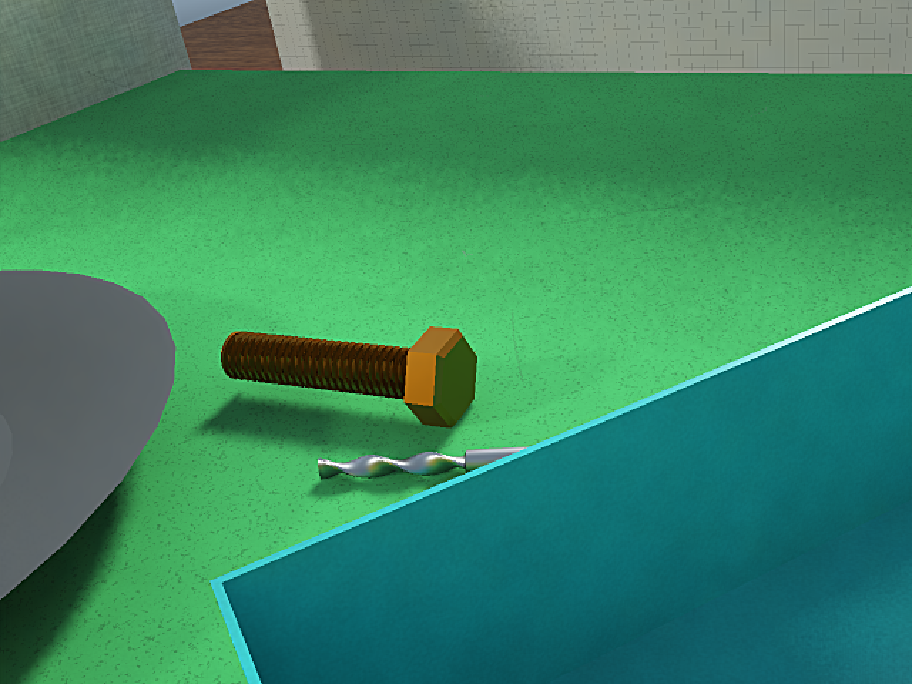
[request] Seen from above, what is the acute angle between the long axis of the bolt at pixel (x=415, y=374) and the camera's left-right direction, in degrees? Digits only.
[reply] 25
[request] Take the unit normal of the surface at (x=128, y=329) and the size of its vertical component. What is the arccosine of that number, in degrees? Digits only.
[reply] 22
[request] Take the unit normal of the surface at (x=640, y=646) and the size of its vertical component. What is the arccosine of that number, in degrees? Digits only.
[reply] 1
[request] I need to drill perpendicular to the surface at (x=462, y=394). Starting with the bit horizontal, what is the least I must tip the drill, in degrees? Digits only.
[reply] 0
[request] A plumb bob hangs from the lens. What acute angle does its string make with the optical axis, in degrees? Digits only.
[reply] 61
